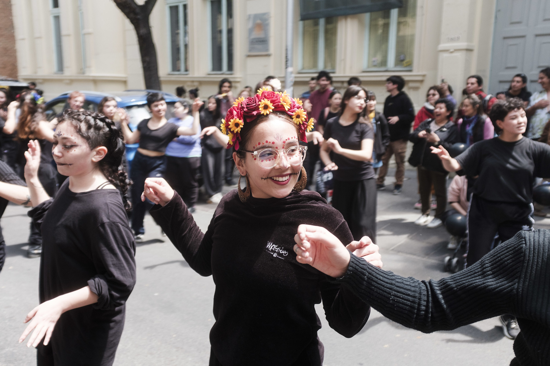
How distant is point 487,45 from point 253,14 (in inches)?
227

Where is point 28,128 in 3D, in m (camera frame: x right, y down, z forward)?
(-3.05, -0.68, 5.98)

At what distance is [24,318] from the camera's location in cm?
414

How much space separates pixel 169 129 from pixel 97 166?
3.90m

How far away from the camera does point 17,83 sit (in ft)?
57.6

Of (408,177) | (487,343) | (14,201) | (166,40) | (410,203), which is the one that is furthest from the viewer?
(166,40)

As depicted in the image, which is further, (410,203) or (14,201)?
(410,203)

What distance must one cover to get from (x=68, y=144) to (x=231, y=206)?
38.1 inches

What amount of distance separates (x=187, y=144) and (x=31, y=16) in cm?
1615

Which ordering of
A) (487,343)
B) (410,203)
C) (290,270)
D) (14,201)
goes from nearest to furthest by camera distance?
(290,270) → (14,201) → (487,343) → (410,203)

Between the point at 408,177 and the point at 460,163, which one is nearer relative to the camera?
the point at 460,163

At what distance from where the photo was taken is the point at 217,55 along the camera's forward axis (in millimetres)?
14164

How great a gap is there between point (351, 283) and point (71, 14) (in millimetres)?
19008

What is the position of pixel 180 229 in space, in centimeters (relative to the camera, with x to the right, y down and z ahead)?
(-43, 21, 217)

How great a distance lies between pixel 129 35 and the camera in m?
15.8

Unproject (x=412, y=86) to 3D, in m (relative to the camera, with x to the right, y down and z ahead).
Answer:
(2.85, -1.99, 9.95)

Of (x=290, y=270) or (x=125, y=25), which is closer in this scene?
(x=290, y=270)

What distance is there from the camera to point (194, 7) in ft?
46.1

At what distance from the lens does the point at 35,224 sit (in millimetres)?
2600

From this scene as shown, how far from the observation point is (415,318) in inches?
57.8

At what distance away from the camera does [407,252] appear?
5.66 metres

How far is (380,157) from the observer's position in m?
7.17

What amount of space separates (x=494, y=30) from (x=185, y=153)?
254 inches
